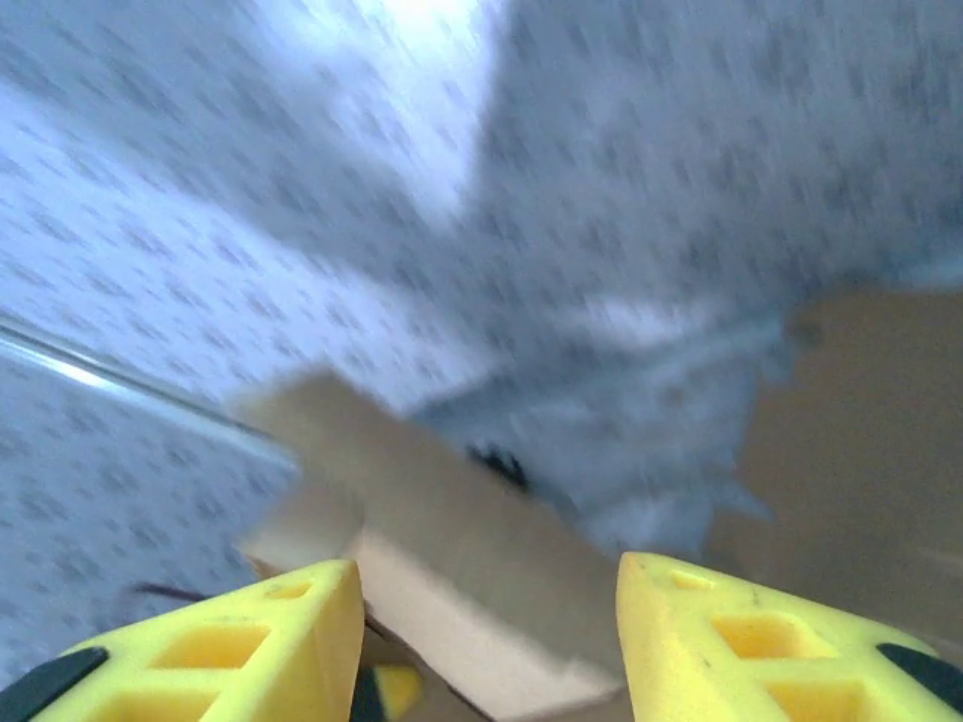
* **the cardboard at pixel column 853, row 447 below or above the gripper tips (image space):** Above.
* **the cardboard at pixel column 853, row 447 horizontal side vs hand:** Right.
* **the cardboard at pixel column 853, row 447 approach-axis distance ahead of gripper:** 30.0 cm.
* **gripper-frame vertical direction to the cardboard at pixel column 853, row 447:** Down.
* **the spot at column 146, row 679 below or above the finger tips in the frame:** Below.
